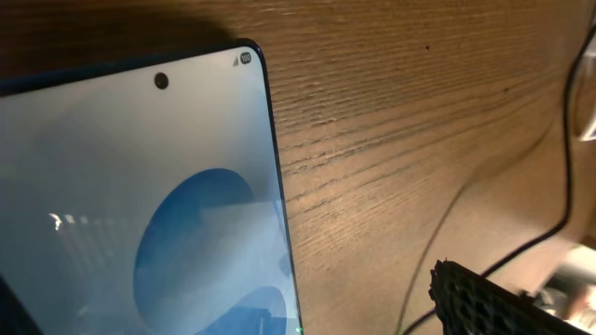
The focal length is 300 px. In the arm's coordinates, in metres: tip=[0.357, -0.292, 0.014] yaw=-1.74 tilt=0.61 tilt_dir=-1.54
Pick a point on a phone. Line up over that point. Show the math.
Phone: pixel (88, 178)
Spot straight below the gripper: (265, 245)
Gap right in the picture ≈ -0.048 m
Gap up in the picture ≈ 0.038 m
Picture right, in the arm's axes = (cos(yaw), sin(yaw)) = (cos(-1.74), sin(-1.74)) = (-0.168, -0.986)
Picture up, in the arm's axes = (-sin(yaw), cos(yaw)) = (0.986, -0.168)
Move = gap right × picture right + gap up × picture up = -0.048 × (-0.168, -0.986) + 0.038 × (0.986, -0.168) = (0.046, 0.041) m
Target = tip + move = (0.357, -0.292) + (0.046, 0.041) = (0.403, -0.251) m
Distance to move = √(0.046² + 0.041²) = 0.062 m
Already lined up (within 0.02 m)? 0.062 ≥ 0.02, so no
